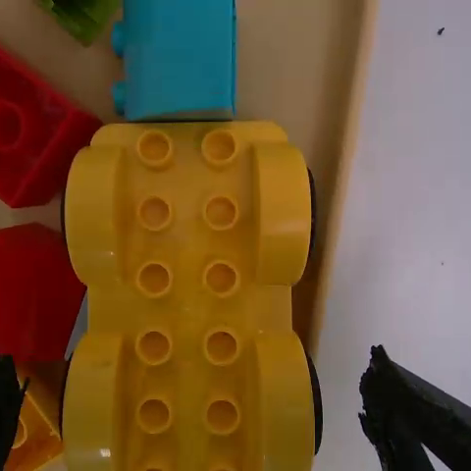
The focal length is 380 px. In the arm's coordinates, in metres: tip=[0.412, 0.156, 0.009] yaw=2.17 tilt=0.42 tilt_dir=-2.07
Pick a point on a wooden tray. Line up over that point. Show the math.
Wooden tray: pixel (341, 187)
Going straight down, the gripper lands at: (187, 378)
Offset right in the picture ≈ 0.039 m
Offset up in the picture ≈ 0.047 m
Picture right, in the arm's axes = (cos(yaw), sin(yaw)) = (cos(2.17), sin(2.17)) = (-0.564, 0.826)
Picture up, in the arm's axes = (-sin(yaw), cos(yaw)) = (-0.826, -0.564)
Move = offset right * picture right + offset up * picture up = 0.039 * (-0.564, 0.826) + 0.047 * (-0.826, -0.564) = (-0.061, 0.006) m
New position = tip + move = (0.412, 0.156) + (-0.061, 0.006) = (0.351, 0.162) m
Length of the move = sqrt((-0.061)^2 + 0.006^2) = 0.061 m
Already lined up (within 0.02 m)? 0.061 >= 0.02, so no
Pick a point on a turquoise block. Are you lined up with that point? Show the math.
Turquoise block: pixel (176, 59)
Going straight down, the gripper lands at: (187, 378)
Offset right in the picture ≈ -0.002 m
Offset up in the picture ≈ 0.075 m
Picture right, in the arm's axes = (cos(yaw), sin(yaw)) = (cos(2.17), sin(2.17)) = (-0.564, 0.826)
Picture up, in the arm's axes = (-sin(yaw), cos(yaw)) = (-0.826, -0.564)
Move = offset right * picture right + offset up * picture up = -0.002 * (-0.564, 0.826) + 0.075 * (-0.826, -0.564) = (-0.061, -0.044) m
New position = tip + move = (0.412, 0.156) + (-0.061, -0.044) = (0.351, 0.112) m
Length of the move = sqrt((-0.061)^2 + (-0.044)^2) = 0.075 m
Lined up (within 0.02 m)? 0.075 >= 0.02, so no
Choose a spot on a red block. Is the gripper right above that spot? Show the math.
Red block: pixel (16, 288)
Going straight down, the gripper lands at: (187, 378)
Offset right in the picture ≈ -0.044 m
Offset up in the picture ≈ 0.021 m
Picture right, in the arm's axes = (cos(yaw), sin(yaw)) = (cos(2.17), sin(2.17)) = (-0.564, 0.826)
Picture up, in the arm's axes = (-sin(yaw), cos(yaw)) = (-0.826, -0.564)
Move = offset right * picture right + offset up * picture up = -0.044 * (-0.564, 0.826) + 0.021 * (-0.826, -0.564) = (0.007, -0.048) m
New position = tip + move = (0.412, 0.156) + (0.007, -0.048) = (0.419, 0.108) m
Length of the move = sqrt(0.007^2 + (-0.048)^2) = 0.049 m
Lined up (within 0.02 m)? 0.049 >= 0.02, so no
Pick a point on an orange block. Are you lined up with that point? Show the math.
Orange block: pixel (38, 427)
Going straight down, the gripper lands at: (187, 378)
Offset right in the picture ≈ -0.046 m
Offset up in the picture ≈ -0.022 m
Picture right, in the arm's axes = (cos(yaw), sin(yaw)) = (cos(2.17), sin(2.17)) = (-0.564, 0.826)
Picture up, in the arm's axes = (-sin(yaw), cos(yaw)) = (-0.826, -0.564)
Move = offset right * picture right + offset up * picture up = -0.046 * (-0.564, 0.826) + (-0.022) * (-0.826, -0.564) = (0.044, -0.026) m
New position = tip + move = (0.412, 0.156) + (0.044, -0.026) = (0.456, 0.130) m
Length of the move = sqrt(0.044^2 + (-0.026)^2) = 0.051 m
Lined up (within 0.02 m)? 0.051 >= 0.02, so no
